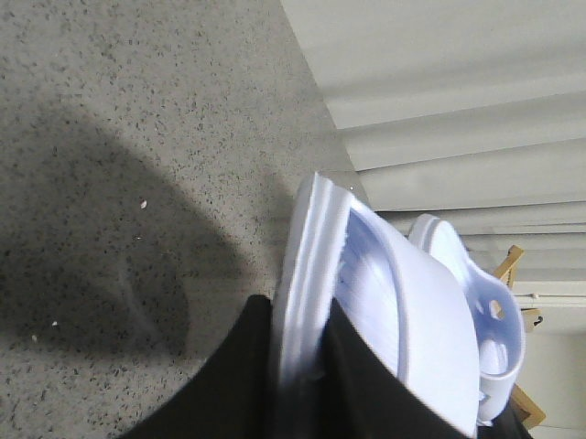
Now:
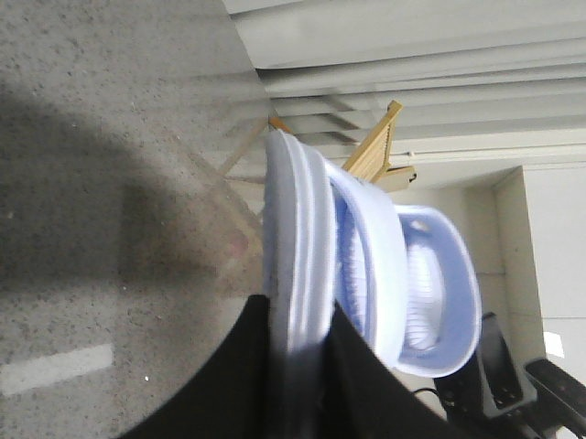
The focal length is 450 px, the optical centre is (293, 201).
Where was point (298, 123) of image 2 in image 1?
hidden
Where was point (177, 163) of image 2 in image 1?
hidden
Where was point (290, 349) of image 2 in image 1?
moved
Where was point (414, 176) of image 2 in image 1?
[539, 319]
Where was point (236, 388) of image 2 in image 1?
on the gripper
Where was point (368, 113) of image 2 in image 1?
[486, 254]
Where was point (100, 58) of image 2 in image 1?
[270, 227]
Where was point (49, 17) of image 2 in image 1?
[245, 204]
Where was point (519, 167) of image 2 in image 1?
out of view
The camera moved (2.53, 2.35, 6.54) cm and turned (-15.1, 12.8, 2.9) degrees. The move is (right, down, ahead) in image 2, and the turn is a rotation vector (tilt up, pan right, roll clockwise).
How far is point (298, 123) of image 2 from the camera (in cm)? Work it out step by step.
Same point in image 1: hidden, so can't triangulate
Estimated depth ~ 115.4 cm
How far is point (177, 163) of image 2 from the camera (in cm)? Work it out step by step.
Same point in image 1: hidden, so can't triangulate
Estimated depth ~ 45.9 cm
